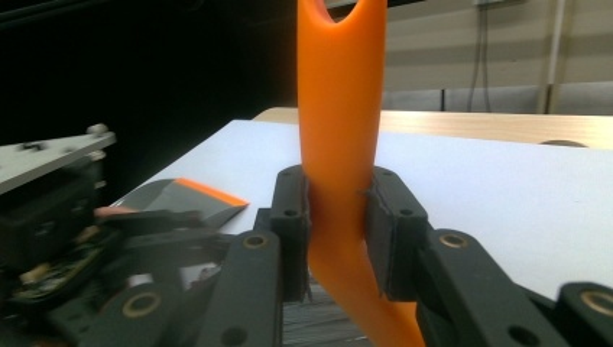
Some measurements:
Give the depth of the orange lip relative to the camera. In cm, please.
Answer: 44.1cm
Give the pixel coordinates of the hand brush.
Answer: <337, 123>
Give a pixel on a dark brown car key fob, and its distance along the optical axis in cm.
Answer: no dark brown car key fob in this image
